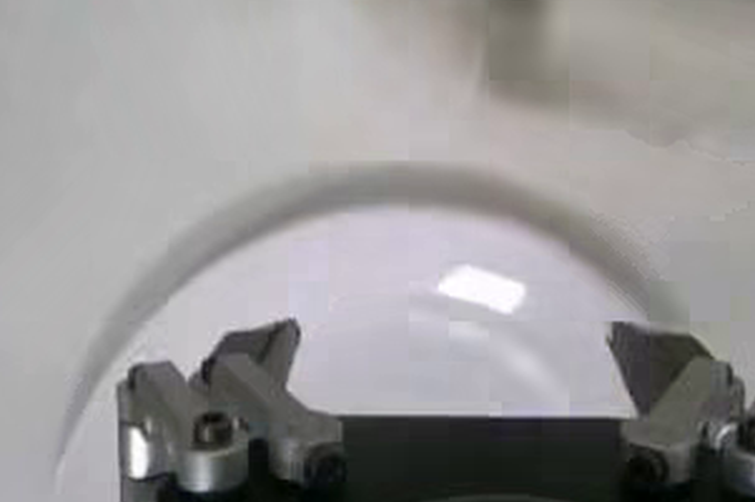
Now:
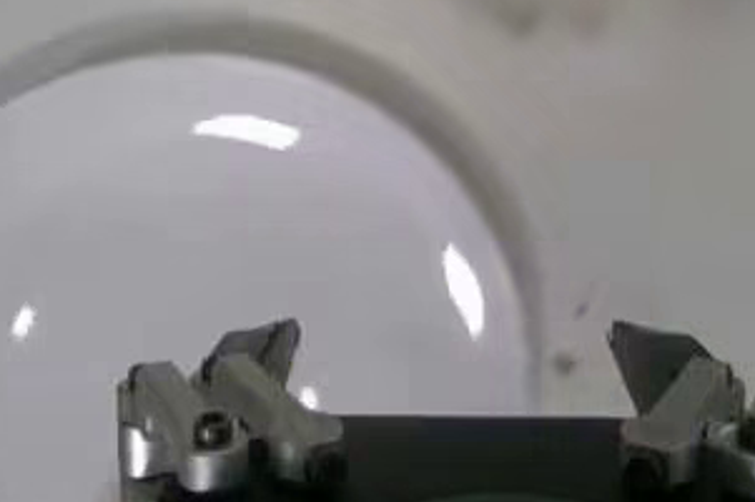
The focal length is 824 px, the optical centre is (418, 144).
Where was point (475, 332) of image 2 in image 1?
hidden
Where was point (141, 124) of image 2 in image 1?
[317, 287]
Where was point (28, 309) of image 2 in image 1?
hidden
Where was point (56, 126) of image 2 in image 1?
[237, 301]
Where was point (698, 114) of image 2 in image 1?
out of view
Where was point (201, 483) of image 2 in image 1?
on the gripper
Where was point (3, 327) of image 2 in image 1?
hidden
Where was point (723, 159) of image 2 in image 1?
out of view
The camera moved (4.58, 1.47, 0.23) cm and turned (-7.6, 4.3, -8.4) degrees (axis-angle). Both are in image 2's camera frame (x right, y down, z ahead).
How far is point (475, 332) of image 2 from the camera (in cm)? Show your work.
In image 1: hidden, so can't triangulate
Depth ≈ 40.0 cm
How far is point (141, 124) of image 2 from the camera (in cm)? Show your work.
In image 1: (317, 287)
Lens distortion: small
Corrected for the turn = (317, 287) rotated by (7.6, -4.3, 8.4) degrees = (243, 157)
Shift in x = 243 - 141 = 102 px
Pixels from centre = 243 - 418 = -175 px
Depth = (focal length · move right - pixels from centre · move ahead) / shift = (824 · 4.58 - (-175) · 0.23) / 102 = (3773.92 - (-40.25)) / 102 = 3814.17 / 102 = 37.4 cm
